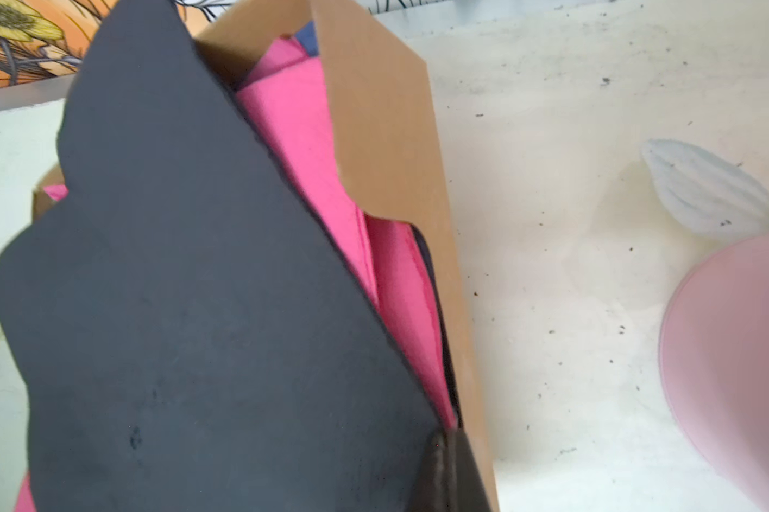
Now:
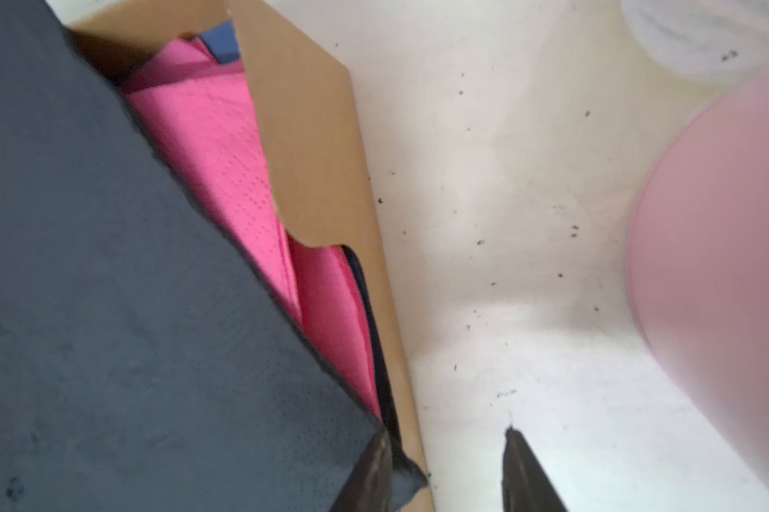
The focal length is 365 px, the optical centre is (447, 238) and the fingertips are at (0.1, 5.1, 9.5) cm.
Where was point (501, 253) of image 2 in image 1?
[567, 341]
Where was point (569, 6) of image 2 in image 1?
[618, 178]
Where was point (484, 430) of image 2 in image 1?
[550, 481]
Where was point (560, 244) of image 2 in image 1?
[611, 338]
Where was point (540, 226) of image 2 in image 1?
[596, 324]
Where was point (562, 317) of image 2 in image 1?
[612, 392]
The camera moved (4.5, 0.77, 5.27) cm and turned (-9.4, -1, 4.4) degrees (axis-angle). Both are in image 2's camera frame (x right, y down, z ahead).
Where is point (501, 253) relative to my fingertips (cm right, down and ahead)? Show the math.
In image 1: (567, 341)
Lens distortion: small
Without the rotation = (567, 341) rotated by (9.4, 1, -4.4) degrees = (576, 270)
Shift in x = 576 - 501 = 75 px
Pixels from centre = 576 - 447 = 129 px
Depth = (focal length × move right - pixels from centre × move ahead) / shift = (365 × 4.5 - 129 × 5.27) / 75 = (1642.5 - 679.83) / 75 = 962.67 / 75 = 12.8 cm
Right of the camera = (x - centre x) × depth / focal length = (501 - 447) × 12.8 / 365 = 1.9 cm
Down from the camera = (y - centre y) × depth / focal length = (253 - 238) × 12.8 / 365 = 0.5 cm
From the fingertips = (right, down, depth) - fingertips = (1.9, 0.5, 12.8) - (0.1, 5.1, 9.5) = (1.8, -4.6, 3.3) cm
Between the fingers? no
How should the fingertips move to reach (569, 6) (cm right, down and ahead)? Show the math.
In image 1: (618, 178)
Lens distortion: small, but non-square pixels can throw off triangulation
Depth ≈ 12.1 cm
Right of the camera ≈ 4.1 cm
Down from the camera ≈ -7.2 cm
From the fingertips = (right, down, depth) - fingertips = (4.1, -7.2, 12.1) - (0.1, 5.1, 9.5) = (4.0, -12.3, 2.6) cm
Between the fingers? no
